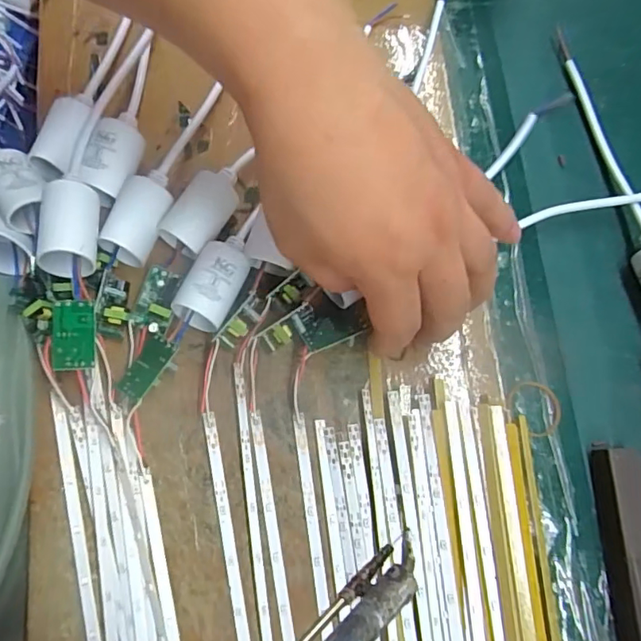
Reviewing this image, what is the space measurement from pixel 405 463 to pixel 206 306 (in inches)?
5.23

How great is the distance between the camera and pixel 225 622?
0.256 m

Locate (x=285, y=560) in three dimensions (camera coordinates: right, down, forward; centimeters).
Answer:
(-1.8, 12.5, 26.6)

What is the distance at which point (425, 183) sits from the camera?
20.8 centimetres

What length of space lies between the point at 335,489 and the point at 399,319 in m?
0.104

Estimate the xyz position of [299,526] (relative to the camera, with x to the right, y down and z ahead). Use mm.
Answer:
(-11, 109, 272)

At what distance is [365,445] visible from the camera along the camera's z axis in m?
0.282

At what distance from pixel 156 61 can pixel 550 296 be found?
0.291 metres

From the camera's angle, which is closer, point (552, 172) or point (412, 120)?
point (412, 120)

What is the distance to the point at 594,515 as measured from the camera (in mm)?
283

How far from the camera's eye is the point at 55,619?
253 millimetres

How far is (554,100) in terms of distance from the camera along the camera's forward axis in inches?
13.85

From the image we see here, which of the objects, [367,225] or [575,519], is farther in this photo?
[575,519]

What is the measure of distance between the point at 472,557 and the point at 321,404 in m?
0.109

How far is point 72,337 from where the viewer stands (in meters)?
0.269

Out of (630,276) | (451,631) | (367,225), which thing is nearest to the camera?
(367,225)

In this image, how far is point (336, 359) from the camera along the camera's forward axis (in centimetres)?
29.6

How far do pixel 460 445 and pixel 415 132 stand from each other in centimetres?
15.9

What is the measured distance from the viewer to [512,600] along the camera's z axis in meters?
0.249

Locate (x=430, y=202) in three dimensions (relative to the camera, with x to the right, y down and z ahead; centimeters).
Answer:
(4.4, -4.6, 21.0)

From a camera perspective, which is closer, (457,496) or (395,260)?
(395,260)

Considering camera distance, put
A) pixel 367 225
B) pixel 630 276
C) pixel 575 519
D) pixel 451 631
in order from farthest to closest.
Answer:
pixel 630 276, pixel 575 519, pixel 451 631, pixel 367 225

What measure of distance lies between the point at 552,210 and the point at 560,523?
181 millimetres
